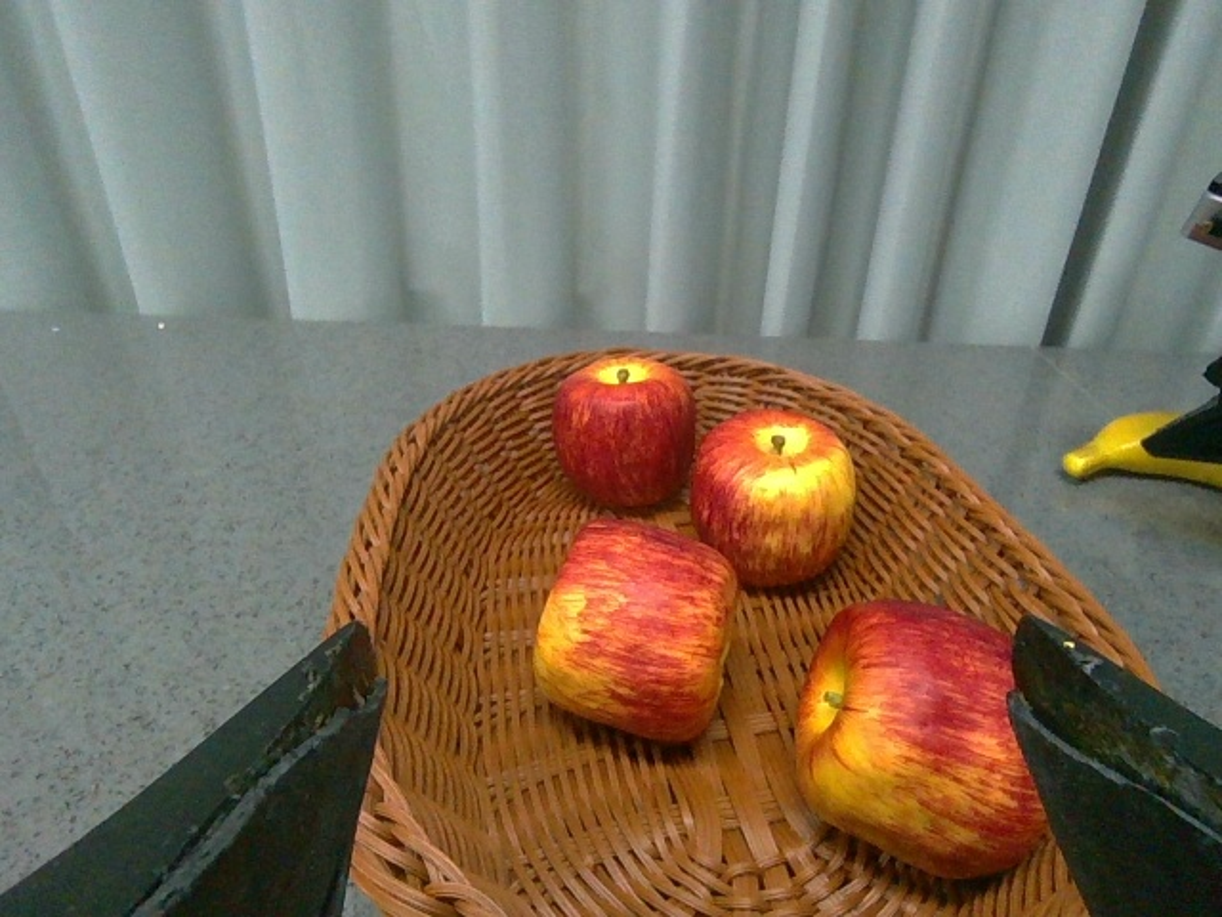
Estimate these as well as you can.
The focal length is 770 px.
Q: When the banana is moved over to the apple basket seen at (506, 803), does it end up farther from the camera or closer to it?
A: Closer.
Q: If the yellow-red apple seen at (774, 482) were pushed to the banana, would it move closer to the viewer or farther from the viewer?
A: Farther.
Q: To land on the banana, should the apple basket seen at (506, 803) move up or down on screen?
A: Up.
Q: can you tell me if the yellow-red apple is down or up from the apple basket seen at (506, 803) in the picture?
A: Up.
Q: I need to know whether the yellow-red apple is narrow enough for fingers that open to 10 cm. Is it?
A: Yes.
